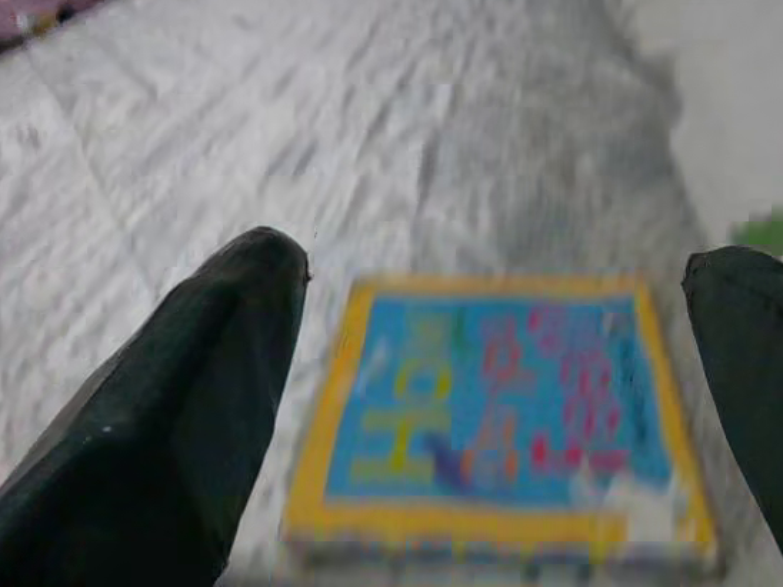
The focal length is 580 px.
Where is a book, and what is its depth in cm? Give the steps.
Position in the image: (497, 419)
Edge pixels: (314, 413), (683, 424)
Size in the image = √((683 − 314)² + (424 − 413)²) = 369 px
True size ≈ 19.2 cm
Depth = focal length × true size / size in the image = 580 × 19.2 / 369 = 30.2 cm
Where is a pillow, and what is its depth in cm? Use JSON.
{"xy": [780, 29], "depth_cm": 34.6}
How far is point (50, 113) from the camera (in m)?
0.72
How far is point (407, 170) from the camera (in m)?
0.51
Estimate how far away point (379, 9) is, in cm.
89.4
